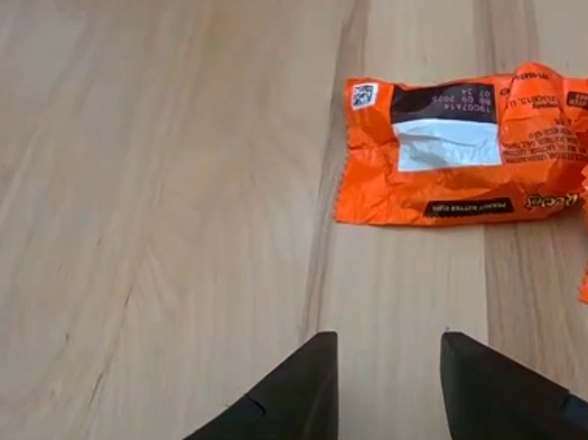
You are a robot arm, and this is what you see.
How far should the hand move laterally to line up with the nearer-centre orange packet seen at (475, 145)?
(A) 2.4 cm right (B) 2.4 cm left
Answer: A
Teleop check: in the wrist view, should I jog up or down to line up with the nearer-centre orange packet seen at (475, 145), and how far?
(A) 4.1 cm up (B) 4.1 cm down
Answer: A
After going 2 cm forward, am I still short of the nearer-centre orange packet seen at (475, 145)?
(A) No (B) Yes
Answer: B
